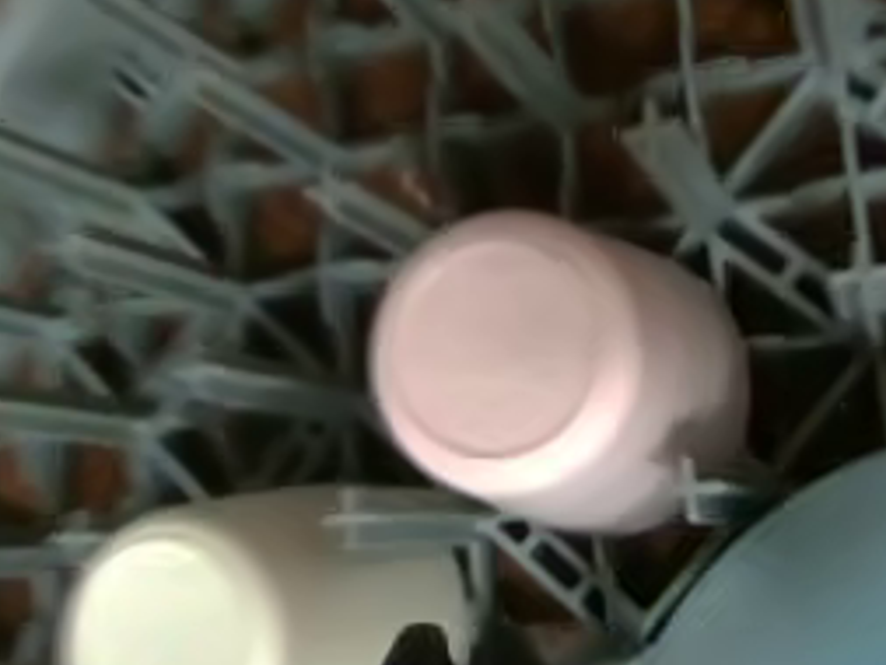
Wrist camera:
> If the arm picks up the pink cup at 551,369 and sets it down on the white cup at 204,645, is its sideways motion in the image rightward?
no
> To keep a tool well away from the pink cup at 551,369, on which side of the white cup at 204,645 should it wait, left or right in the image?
left
